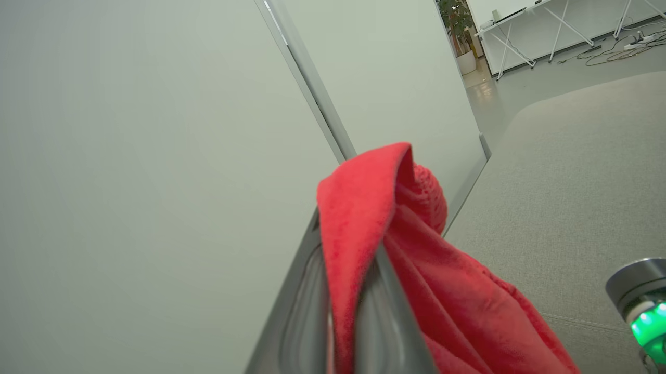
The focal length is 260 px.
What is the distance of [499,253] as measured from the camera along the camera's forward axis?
0.47 metres

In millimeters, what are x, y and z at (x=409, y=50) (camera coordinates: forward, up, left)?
(1012, 518, -303)

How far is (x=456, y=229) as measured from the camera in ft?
1.95

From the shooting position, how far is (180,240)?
1.447 ft

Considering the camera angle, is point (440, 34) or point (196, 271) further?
point (440, 34)

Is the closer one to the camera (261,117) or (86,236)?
(86,236)

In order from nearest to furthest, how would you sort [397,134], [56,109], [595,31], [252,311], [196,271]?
[56,109]
[196,271]
[252,311]
[397,134]
[595,31]

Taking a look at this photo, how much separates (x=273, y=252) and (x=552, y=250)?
52.3 centimetres

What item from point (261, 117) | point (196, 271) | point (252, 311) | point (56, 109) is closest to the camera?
point (56, 109)

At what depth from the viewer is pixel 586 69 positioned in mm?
2216

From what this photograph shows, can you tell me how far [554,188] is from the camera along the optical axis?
526 mm

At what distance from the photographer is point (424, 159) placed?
98.1cm

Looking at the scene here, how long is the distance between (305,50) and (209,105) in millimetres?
317

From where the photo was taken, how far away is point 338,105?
2.421 feet

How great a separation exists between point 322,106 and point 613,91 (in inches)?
36.37

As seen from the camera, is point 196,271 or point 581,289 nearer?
point 581,289

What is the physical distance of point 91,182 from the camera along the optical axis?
0.37 metres

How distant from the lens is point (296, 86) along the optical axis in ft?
2.13

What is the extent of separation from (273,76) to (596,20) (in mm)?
3928

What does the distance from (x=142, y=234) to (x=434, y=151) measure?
0.99 m

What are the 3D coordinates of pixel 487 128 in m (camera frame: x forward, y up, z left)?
(2.120, 0.426, -1.301)

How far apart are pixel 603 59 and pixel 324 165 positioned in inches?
125.23

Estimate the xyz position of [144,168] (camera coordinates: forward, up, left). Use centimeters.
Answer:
(41.6, 1.7, 31.8)
